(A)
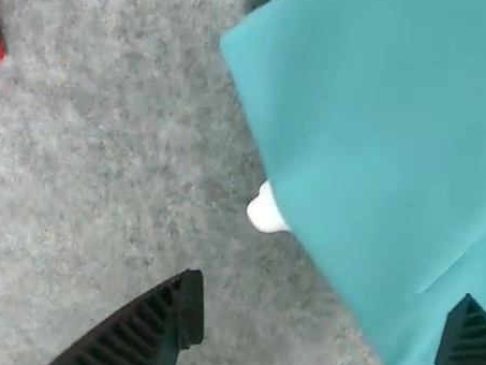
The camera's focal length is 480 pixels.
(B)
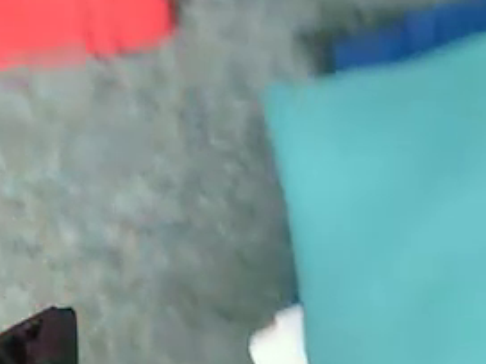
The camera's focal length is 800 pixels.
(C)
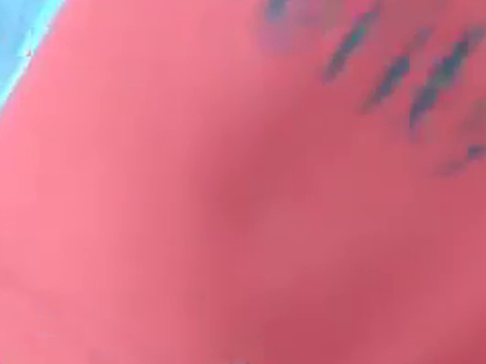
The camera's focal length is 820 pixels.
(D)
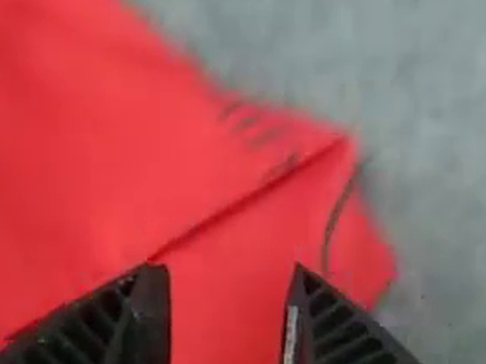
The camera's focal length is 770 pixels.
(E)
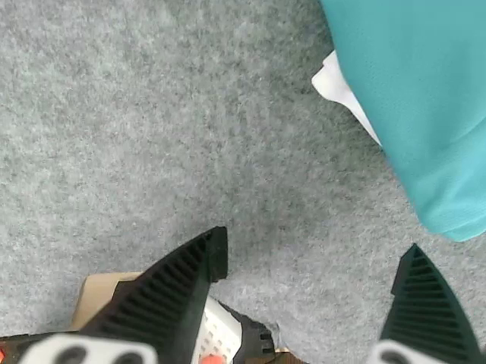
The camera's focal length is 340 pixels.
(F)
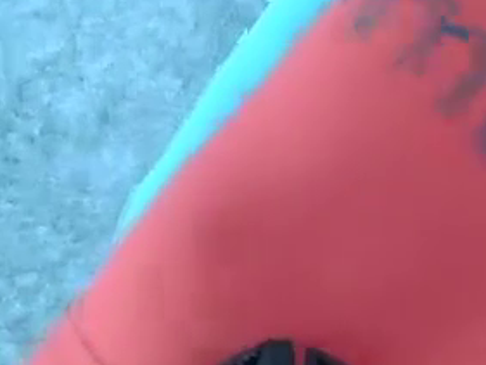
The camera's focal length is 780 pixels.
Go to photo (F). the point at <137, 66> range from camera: 0.190 m
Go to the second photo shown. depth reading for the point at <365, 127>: 0.163 m
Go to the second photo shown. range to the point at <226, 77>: 0.199 m
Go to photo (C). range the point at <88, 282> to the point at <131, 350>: 0.019 m
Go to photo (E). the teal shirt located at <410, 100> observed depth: 0.129 m
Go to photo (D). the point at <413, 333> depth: 0.239 m
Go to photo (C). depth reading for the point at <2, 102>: 0.207 m
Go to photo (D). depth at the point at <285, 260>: 0.207 m
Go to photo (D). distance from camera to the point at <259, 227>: 0.204 m
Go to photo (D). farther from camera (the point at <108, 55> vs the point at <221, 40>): the point at <221, 40>
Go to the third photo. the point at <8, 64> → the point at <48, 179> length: 0.029 m
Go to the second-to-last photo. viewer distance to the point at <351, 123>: 0.193 m
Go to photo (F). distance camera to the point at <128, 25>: 0.191 m
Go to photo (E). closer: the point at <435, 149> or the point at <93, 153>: the point at <435, 149>
